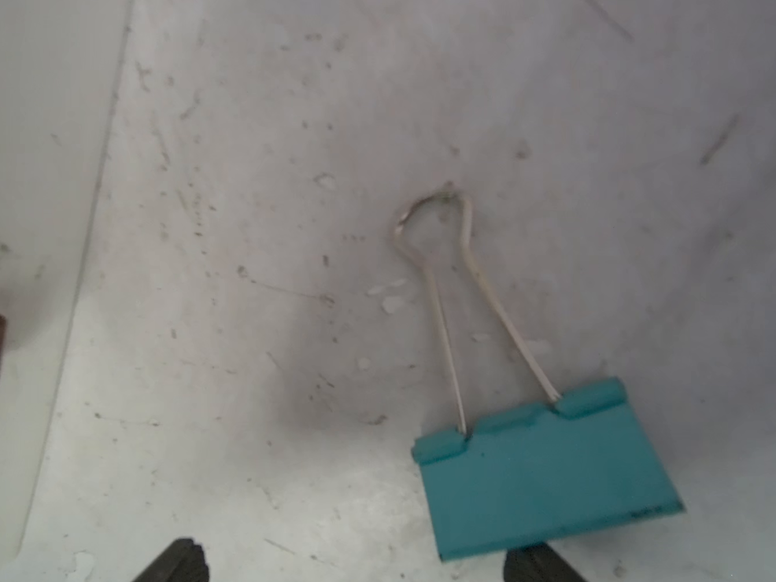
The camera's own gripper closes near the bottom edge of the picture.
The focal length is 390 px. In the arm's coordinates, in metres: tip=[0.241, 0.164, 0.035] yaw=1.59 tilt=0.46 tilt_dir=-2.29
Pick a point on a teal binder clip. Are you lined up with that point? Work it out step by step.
Teal binder clip: at (556, 469)
Going straight down, the gripper lands at: (383, 500)
Offset right in the image ≈ 0.043 m
Offset up in the image ≈ 0.023 m
Image right, in the arm's axes = (cos(yaw), sin(yaw)) = (cos(1.59), sin(1.59)) = (-0.019, 1.000)
Image up, in the arm's axes = (-sin(yaw), cos(yaw)) = (-1.000, -0.019)
Move = offset right × image right + offset up × image up = 0.043 × (-0.019, 1.000) + 0.023 × (-1.000, -0.019) = (-0.024, 0.043) m
New position = tip + move = (0.241, 0.164) + (-0.024, 0.043) = (0.217, 0.207) m
Length of the move = √((-0.024)² + 0.043²) = 0.049 m
Lined up (within 0.02 m)? 0.049 ≥ 0.02, so no
